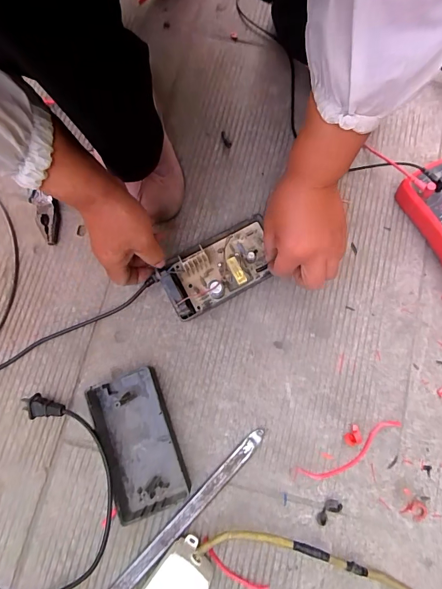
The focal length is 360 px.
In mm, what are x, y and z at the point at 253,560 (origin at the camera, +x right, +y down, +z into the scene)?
(39, 298, 429)

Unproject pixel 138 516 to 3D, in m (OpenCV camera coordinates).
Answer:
(-0.089, 0.242, 0.422)

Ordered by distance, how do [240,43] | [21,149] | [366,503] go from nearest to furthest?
[21,149], [366,503], [240,43]

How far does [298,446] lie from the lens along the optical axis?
0.437m

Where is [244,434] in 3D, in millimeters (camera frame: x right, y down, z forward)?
(30, 166, 442)

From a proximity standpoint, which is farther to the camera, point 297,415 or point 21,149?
point 297,415

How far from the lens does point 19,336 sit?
1.556 feet

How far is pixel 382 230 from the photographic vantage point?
46.2 centimetres

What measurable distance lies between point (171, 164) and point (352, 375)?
0.357 meters

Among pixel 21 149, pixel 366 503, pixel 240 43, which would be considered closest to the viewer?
pixel 21 149

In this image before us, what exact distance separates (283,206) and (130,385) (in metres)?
0.284

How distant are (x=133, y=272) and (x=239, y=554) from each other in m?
0.343

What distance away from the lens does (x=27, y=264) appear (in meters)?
0.486

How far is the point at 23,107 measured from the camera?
271 millimetres

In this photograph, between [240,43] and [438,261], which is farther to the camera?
[240,43]

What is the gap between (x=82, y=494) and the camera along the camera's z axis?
0.447 meters

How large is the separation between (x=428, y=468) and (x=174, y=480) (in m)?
0.299

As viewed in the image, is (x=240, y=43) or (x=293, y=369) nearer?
(x=293, y=369)

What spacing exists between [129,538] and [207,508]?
0.092 m

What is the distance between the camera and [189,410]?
45.2 cm

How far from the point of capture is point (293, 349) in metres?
0.453

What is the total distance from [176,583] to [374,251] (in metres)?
0.438

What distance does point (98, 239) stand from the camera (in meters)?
0.365
